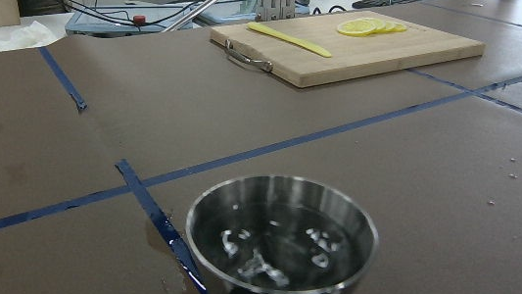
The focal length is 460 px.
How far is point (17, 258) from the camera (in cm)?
26.9
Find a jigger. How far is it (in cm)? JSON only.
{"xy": [266, 255], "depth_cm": 21.9}
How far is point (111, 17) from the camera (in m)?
1.14
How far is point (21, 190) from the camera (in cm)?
33.2
